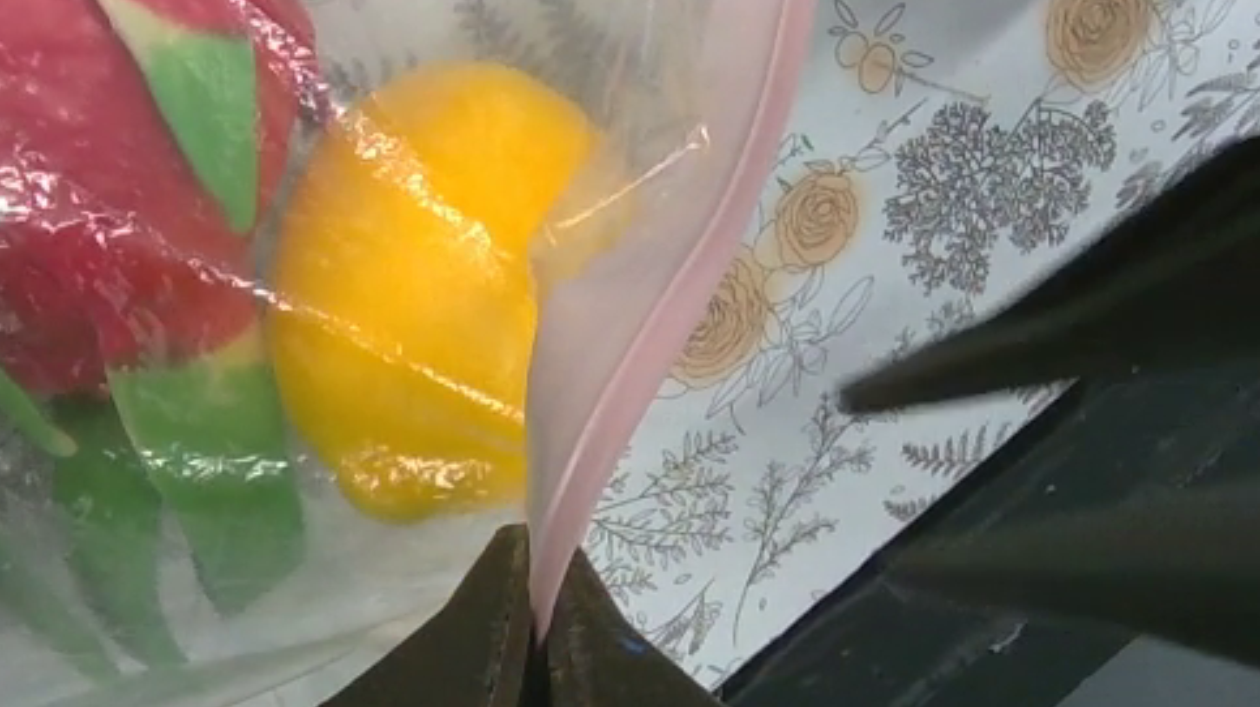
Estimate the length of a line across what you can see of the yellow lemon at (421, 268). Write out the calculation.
Physical size ≈ 10.3 cm
Endpoints: (369, 510), (465, 67)
Apparent size = √((465 - 369)² + (510 - 67)²) = 453 px
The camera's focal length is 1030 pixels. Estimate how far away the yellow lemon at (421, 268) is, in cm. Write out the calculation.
Distance from the camera = focal length · physical size / apparent size = 1030 · 10.3 / 453 = 23.4 cm
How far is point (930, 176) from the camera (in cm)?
29.3
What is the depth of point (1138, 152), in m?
0.319
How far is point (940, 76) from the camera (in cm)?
28.2
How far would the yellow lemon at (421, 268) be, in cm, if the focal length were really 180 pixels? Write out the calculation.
Distance from the camera = focal length · physical size / apparent size = 180 · 10.3 / 453 = 4.1 cm
